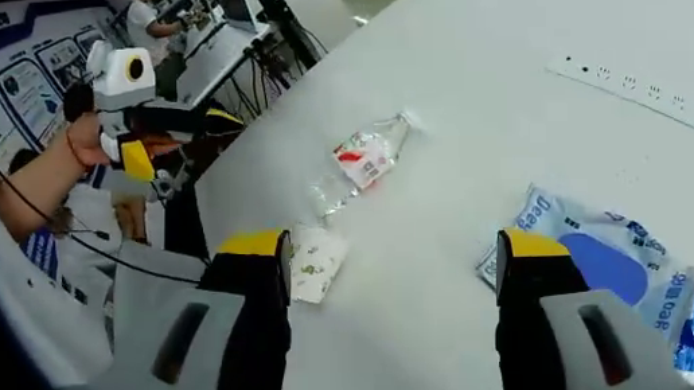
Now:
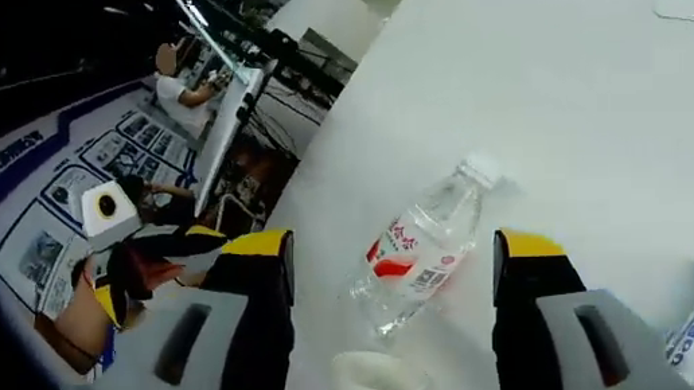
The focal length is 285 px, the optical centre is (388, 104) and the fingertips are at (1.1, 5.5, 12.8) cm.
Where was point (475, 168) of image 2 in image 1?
[408, 116]
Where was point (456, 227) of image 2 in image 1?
[391, 143]
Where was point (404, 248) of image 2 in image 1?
[359, 145]
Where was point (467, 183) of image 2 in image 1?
[402, 122]
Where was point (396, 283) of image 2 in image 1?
[349, 166]
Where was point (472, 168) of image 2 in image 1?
[407, 116]
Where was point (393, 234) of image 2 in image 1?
[354, 139]
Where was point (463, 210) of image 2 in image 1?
[397, 135]
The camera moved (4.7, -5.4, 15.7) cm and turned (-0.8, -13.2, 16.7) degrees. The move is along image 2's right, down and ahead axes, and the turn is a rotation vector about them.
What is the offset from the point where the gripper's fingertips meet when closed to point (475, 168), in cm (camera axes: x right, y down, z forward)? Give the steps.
In image 1: (408, 116)
Lens distortion: small
Without the rotation = (408, 116) rotated by (0.8, 13.2, -16.7) degrees = (478, 96)
Shift in y = 96 - 168 = -72 px
Pixels from centre = 96 - 104 = -8 px
Depth = (focal length * move down - pixels from centre * move ahead) / shift = (285 * (-5.4) - (-8) * 15.7) / (-72) = (-1539 - (-125.6)) / (-72) = -1413.4 / (-72) = 19.6 cm
Right of the camera ~ 6.3 cm
Down from the camera ~ 4.7 cm
Offset = (right, down, depth) - fingertips = (6.3, 4.7, 19.6) - (1.1, 5.5, 12.8) = (5.2, -0.8, 6.8) cm
Between the fingers? no
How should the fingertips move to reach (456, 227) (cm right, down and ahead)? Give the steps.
In image 1: (391, 143)
Lens distortion: too large to triangulate
Depth ~ 17.4 cm
Right of the camera ~ 4.6 cm
Down from the camera ~ 8.3 cm
Offset = (right, down, depth) - fingertips = (4.6, 8.3, 17.4) - (1.1, 5.5, 12.8) = (3.5, 2.8, 4.6) cm
Between the fingers? no
